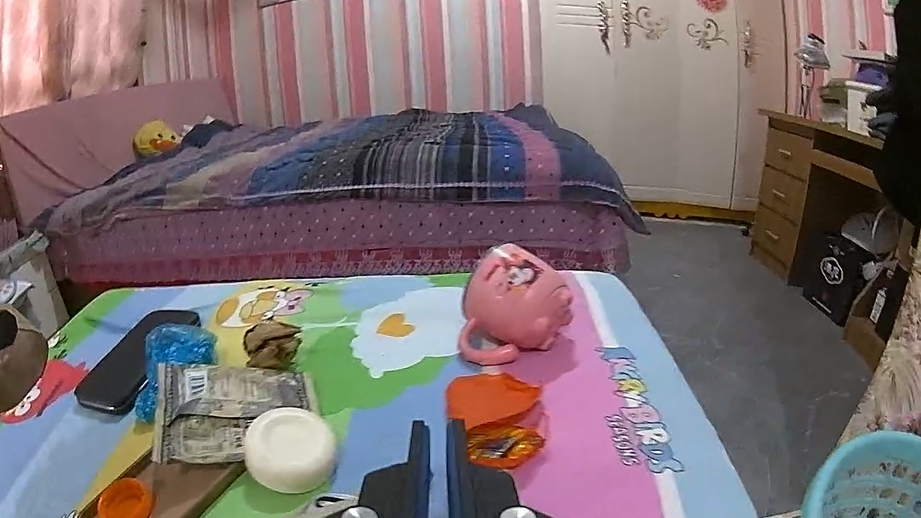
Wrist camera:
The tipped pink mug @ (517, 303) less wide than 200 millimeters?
Yes.
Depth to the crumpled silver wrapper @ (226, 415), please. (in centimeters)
That's 27.8 centimeters.
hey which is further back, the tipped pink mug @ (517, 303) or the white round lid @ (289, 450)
The tipped pink mug.
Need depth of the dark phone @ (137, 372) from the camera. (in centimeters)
The camera is 34.5 centimeters from the dark phone @ (137, 372).
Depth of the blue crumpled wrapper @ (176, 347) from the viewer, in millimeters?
The camera is 321 millimeters from the blue crumpled wrapper @ (176, 347).
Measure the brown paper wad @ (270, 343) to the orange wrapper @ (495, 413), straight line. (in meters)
roughly 0.187 meters
